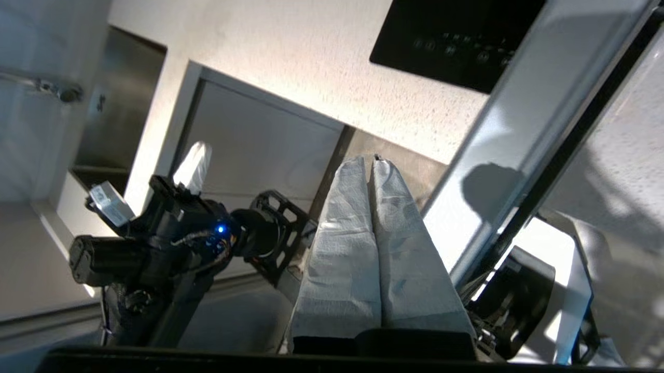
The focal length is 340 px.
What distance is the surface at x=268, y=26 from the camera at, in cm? Estimated at 61.0 cm.
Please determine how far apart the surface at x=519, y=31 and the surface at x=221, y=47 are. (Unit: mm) Around 547 mm, point to point.
